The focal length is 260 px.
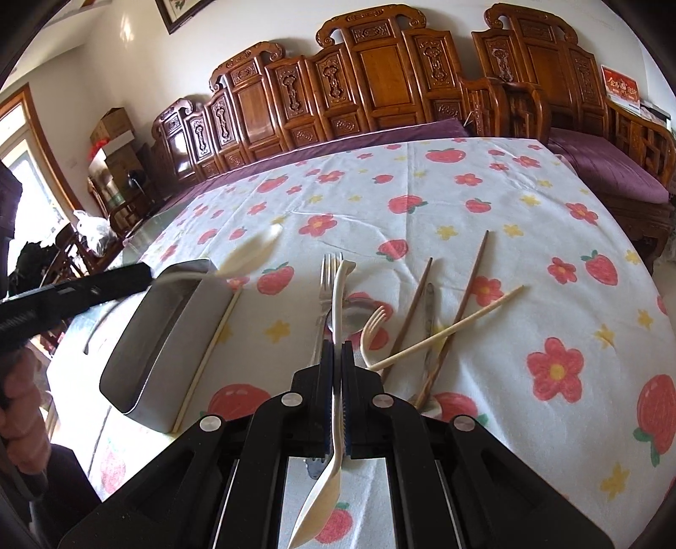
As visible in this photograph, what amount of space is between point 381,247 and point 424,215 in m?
0.078

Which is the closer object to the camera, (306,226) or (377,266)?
(377,266)

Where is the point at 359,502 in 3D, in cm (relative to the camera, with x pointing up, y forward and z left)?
(-14.2, 12.5, -1.5)

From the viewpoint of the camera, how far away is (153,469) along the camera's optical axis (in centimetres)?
4.2

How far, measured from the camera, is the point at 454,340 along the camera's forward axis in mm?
187

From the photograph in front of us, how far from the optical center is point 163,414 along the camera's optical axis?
19.3cm

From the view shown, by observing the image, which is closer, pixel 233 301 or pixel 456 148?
pixel 233 301

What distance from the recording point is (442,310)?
8.22 inches

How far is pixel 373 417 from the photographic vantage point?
0.075 metres

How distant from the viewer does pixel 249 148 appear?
127.2cm

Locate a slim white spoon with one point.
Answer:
(338, 295)

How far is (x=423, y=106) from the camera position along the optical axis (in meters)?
0.898

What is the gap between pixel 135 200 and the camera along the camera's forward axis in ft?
4.606

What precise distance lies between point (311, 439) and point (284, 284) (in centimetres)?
24.0

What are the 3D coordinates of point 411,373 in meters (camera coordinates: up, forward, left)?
(-0.066, 0.181, -0.056)

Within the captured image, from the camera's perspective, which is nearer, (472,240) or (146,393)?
(146,393)

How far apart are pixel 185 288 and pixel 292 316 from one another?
0.205 m

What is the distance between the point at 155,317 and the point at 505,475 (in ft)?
1.305
